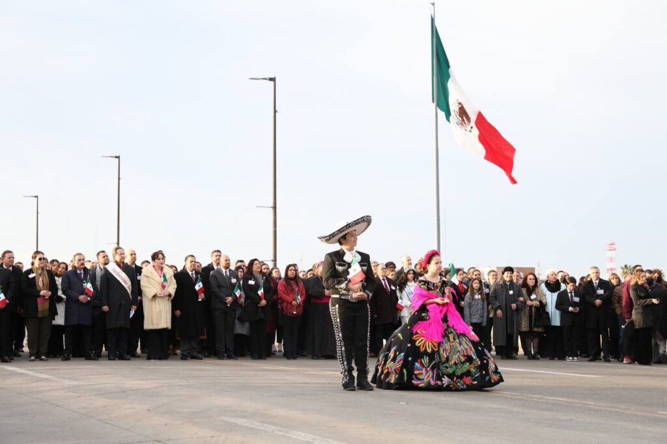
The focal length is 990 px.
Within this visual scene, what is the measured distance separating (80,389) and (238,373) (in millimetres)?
3582

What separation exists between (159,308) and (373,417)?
33.0ft

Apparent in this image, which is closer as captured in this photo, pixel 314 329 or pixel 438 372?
pixel 438 372

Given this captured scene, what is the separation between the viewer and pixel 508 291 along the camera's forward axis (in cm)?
2192

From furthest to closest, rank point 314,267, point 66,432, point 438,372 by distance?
point 314,267, point 438,372, point 66,432

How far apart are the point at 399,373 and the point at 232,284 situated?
334 inches

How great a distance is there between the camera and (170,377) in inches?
563

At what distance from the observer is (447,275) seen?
16.2m

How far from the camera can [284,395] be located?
38.9 ft

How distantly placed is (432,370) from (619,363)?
9293 mm

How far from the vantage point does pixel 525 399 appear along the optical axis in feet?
38.9

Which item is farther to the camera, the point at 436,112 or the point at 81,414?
the point at 436,112

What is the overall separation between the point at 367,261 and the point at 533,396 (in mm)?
2731

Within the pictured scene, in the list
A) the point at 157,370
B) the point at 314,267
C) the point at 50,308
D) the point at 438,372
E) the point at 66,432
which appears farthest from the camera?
the point at 314,267

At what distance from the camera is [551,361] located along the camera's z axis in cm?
2086

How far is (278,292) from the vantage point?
2138 centimetres

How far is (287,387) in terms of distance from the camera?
1305 centimetres

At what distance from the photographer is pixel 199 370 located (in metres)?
16.0

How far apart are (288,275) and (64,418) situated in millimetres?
11686

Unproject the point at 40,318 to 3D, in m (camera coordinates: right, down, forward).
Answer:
(-5.59, 1.84, 18.78)

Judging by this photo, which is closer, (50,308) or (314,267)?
(50,308)

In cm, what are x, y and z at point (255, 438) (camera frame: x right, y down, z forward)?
(-68, 187, 850)

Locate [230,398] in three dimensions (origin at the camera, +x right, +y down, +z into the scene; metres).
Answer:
(-1.19, 2.05, 11.41)
